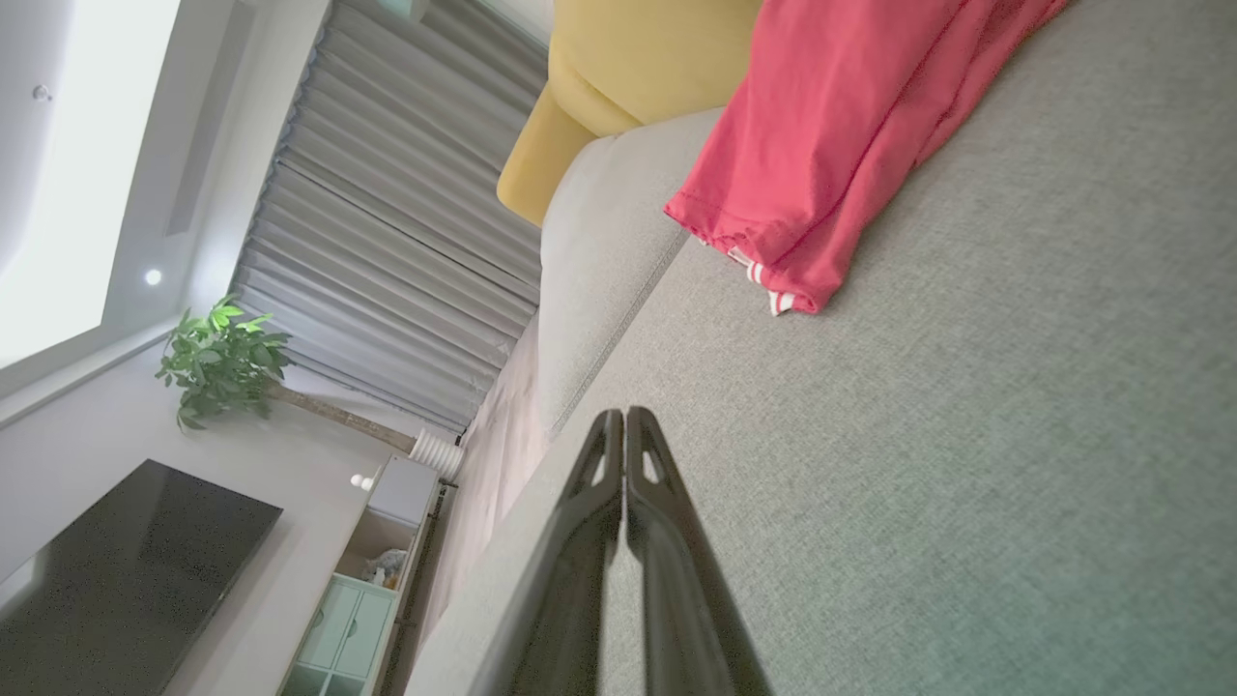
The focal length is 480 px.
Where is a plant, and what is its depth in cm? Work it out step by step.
Pixel: (221, 359)
Edge pixels: (196, 430), (244, 312)
Span in the image = √((244 − 196)² + (430 − 312)²) = 127 px
Real span ≈ 78.7 cm
Distance from the camera = focal length × real span ÷ span in the image = 480 × 78.7 ÷ 127 = 297.4 cm
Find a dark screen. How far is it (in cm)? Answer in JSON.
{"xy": [117, 571], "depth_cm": 188.7}
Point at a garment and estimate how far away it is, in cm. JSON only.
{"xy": [832, 127], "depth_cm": 20.4}
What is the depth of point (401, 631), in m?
2.635
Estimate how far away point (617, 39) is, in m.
0.818
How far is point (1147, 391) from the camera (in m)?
0.109
